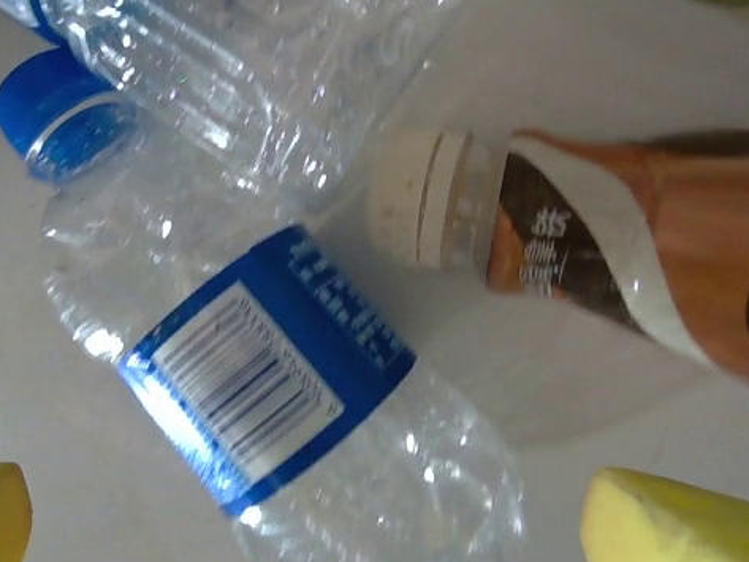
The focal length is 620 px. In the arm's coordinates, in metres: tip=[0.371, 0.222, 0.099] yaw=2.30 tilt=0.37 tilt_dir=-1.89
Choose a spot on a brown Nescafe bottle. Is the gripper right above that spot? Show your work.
Brown Nescafe bottle: pixel (672, 235)
Going straight down, the gripper lands at: (332, 428)
Error right in the picture ≈ 0.062 m
Error up in the picture ≈ 0.037 m
Picture right, in the arm's axes = (cos(yaw), sin(yaw)) = (cos(2.30), sin(2.30)) = (-0.666, 0.746)
Picture up, in the arm's axes = (-sin(yaw), cos(yaw)) = (-0.746, -0.666)
Move = error right × picture right + error up × picture up = 0.062 × (-0.666, 0.746) + 0.037 × (-0.746, -0.666) = (-0.069, 0.022) m
New position = tip + move = (0.371, 0.222) + (-0.069, 0.022) = (0.302, 0.244) m
Length of the move = √((-0.069)² + 0.022²) = 0.072 m
Lined up (within 0.02 m)? 0.072 ≥ 0.02, so no
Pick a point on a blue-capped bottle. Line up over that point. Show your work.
Blue-capped bottle: pixel (361, 480)
Going straight down, the gripper lands at: (332, 428)
Error right in the picture ≈ 0.006 m
Error up in the picture ≈ -0.012 m
Picture right, in the arm's axes = (cos(yaw), sin(yaw)) = (cos(2.30), sin(2.30)) = (-0.666, 0.746)
Picture up, in the arm's axes = (-sin(yaw), cos(yaw)) = (-0.746, -0.666)
Move = error right × picture right + error up × picture up = 0.006 × (-0.666, 0.746) + (-0.012) × (-0.746, -0.666) = (0.005, 0.012) m
New position = tip + move = (0.371, 0.222) + (0.005, 0.012) = (0.376, 0.234) m
Length of the move = √(0.005² + 0.012²) = 0.013 m
Lined up already (within 0.02 m)? 0.013 < 0.02, so yes
